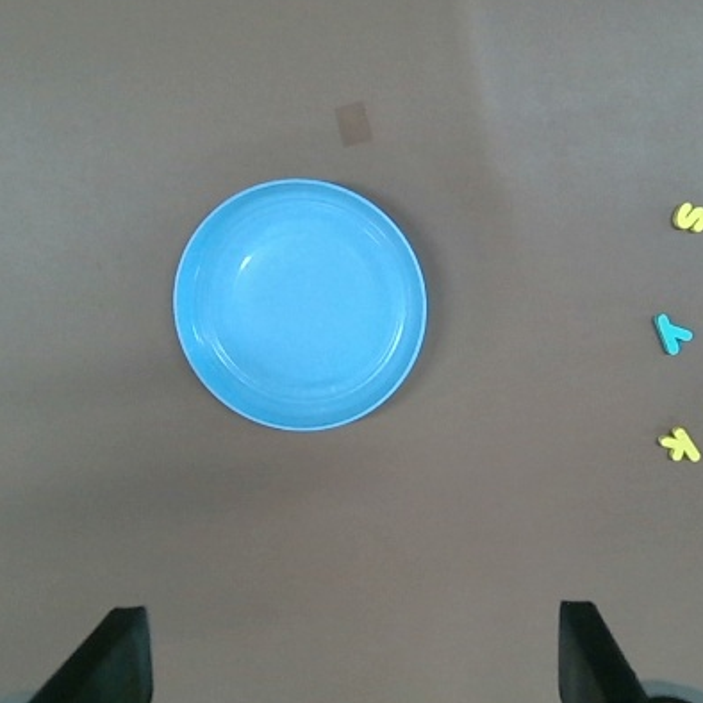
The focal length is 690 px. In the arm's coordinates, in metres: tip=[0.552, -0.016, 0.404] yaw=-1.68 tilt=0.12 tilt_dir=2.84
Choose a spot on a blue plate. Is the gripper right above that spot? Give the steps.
Blue plate: pixel (298, 284)
Where the gripper would land: (400, 331)
Gap right in the picture: about -0.081 m
Gap up in the picture: about 0.038 m
Picture right, in the arm's axes = (cos(yaw), sin(yaw)) = (cos(-1.68), sin(-1.68)) = (-0.109, -0.994)
Picture up, in the arm's axes = (-sin(yaw), cos(yaw)) = (0.994, -0.109)
Move = gap right * picture right + gap up * picture up = -0.081 * (-0.109, -0.994) + 0.038 * (0.994, -0.109) = (0.047, 0.076) m
Target = tip + move = (0.552, -0.016) + (0.047, 0.076) = (0.599, 0.060) m
Length of the move = sqrt(0.047^2 + 0.076^2) = 0.089 m
Lined up (within 0.02 m)? 0.089 >= 0.02, so no
